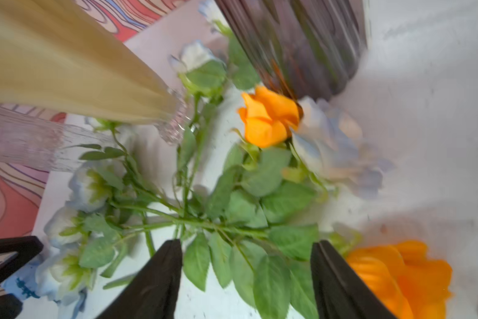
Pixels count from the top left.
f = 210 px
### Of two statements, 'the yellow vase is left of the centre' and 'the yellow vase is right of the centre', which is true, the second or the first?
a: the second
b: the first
b

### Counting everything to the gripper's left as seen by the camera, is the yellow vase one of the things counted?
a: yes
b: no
a

